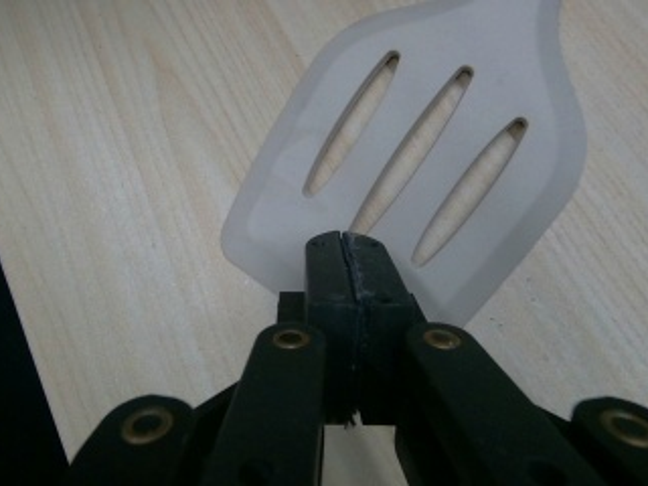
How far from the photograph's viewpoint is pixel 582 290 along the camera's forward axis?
0.110 m

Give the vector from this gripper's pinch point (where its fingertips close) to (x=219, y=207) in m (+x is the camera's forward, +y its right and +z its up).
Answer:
(0.009, -0.032, 0.016)

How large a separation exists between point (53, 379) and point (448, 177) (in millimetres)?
119

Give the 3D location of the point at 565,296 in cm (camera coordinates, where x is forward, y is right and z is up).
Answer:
(11.0, 5.9, -1.3)

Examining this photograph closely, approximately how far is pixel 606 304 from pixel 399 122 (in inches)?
2.71

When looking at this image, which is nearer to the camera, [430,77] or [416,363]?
[416,363]

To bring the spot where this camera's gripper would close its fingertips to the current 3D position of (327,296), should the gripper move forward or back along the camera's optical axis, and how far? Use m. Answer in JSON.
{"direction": "back", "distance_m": 0.036}

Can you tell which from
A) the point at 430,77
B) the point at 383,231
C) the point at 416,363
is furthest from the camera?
the point at 430,77

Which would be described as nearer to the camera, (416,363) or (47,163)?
(416,363)

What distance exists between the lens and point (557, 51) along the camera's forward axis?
0.124 m

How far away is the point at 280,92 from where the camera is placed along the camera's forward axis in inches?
5.04

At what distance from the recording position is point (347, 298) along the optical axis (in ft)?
0.250

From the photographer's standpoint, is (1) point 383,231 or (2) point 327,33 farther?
(2) point 327,33

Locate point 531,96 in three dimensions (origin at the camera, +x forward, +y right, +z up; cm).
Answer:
(12.2, 5.6, 4.0)

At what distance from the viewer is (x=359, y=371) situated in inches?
3.02

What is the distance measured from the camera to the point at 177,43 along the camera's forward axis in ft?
0.441

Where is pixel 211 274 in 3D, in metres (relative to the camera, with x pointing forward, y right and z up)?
(0.117, -0.030, -0.008)

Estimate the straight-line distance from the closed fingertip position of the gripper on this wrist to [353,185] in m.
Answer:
0.024

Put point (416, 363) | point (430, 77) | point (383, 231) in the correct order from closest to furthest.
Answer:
point (416, 363) < point (383, 231) < point (430, 77)

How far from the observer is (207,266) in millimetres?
118

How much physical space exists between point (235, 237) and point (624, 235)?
0.099 metres

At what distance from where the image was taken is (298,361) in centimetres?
6.5

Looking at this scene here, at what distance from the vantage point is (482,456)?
48 millimetres

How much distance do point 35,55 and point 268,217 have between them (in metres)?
0.097

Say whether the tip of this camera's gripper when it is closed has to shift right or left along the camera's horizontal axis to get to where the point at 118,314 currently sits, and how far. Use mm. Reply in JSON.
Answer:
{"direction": "left", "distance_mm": 59}

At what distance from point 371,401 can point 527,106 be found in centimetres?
9.1

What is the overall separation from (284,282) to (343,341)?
0.124 ft
